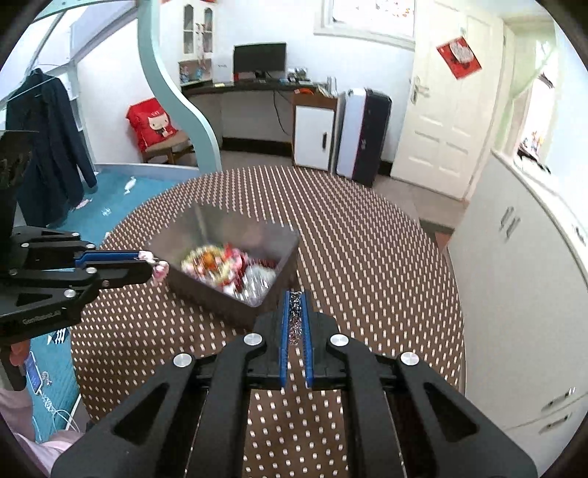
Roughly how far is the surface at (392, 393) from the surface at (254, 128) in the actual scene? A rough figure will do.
Approximately 251 centimetres
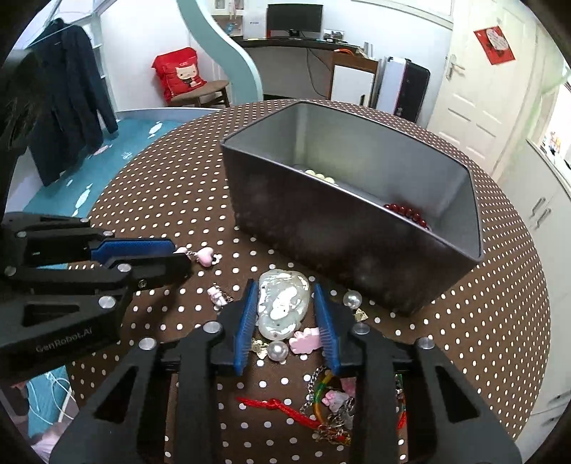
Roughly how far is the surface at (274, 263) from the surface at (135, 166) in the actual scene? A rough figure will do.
Approximately 22 centimetres
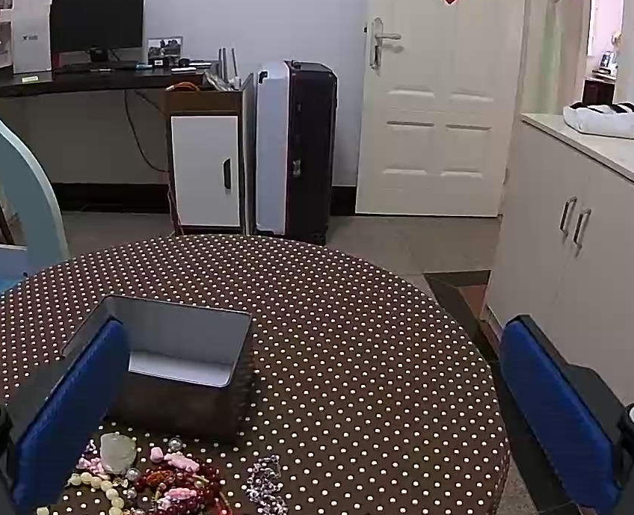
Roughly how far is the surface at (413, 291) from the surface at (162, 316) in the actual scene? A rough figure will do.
Approximately 30 centimetres
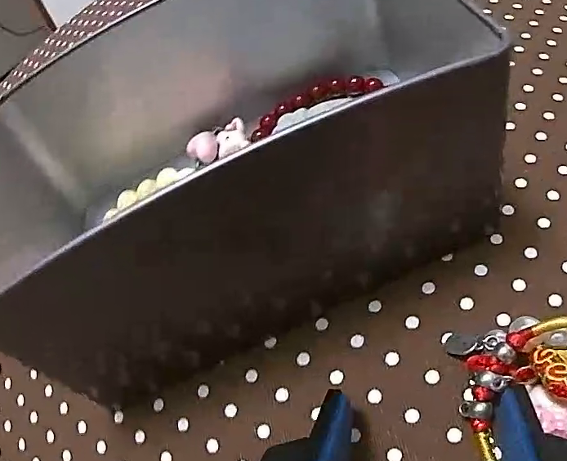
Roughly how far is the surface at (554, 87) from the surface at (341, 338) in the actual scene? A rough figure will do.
Approximately 13 centimetres
